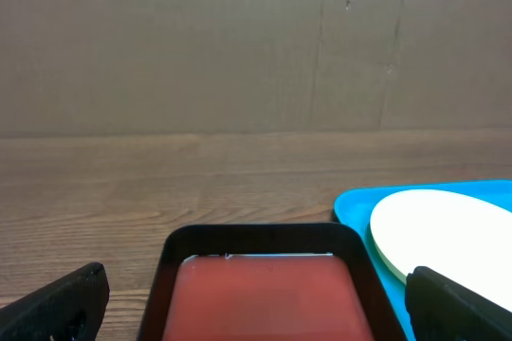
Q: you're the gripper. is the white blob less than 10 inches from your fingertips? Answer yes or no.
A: no
